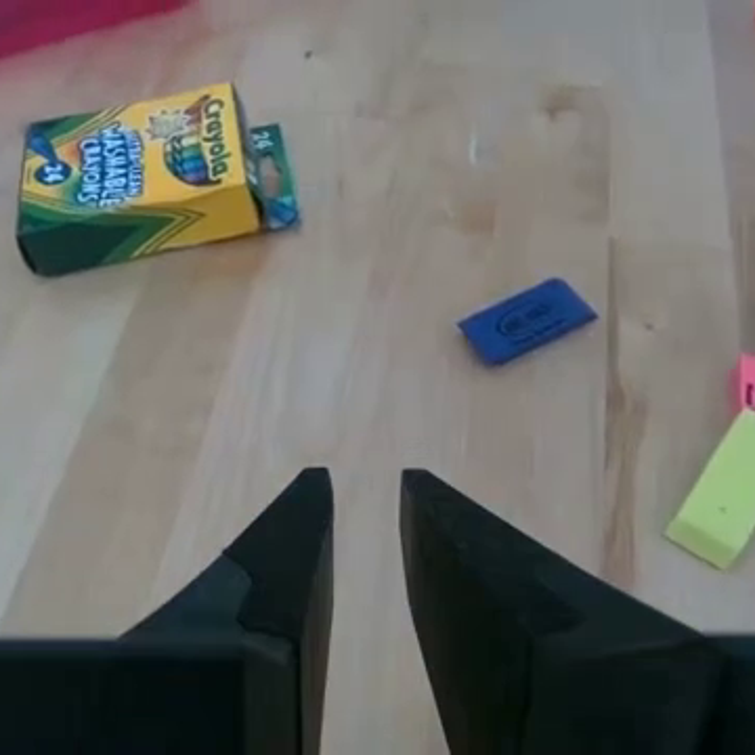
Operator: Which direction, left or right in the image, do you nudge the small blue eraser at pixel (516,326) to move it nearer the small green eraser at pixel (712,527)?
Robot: Right.
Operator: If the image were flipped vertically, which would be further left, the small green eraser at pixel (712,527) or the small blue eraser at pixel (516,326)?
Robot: The small blue eraser.
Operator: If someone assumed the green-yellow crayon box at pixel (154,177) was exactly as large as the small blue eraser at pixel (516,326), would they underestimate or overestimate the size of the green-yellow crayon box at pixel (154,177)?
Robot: Underestimate.
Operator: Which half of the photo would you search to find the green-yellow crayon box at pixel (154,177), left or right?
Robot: Left.
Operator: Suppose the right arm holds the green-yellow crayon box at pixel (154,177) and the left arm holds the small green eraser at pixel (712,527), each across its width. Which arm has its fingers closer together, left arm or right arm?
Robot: Left arm.
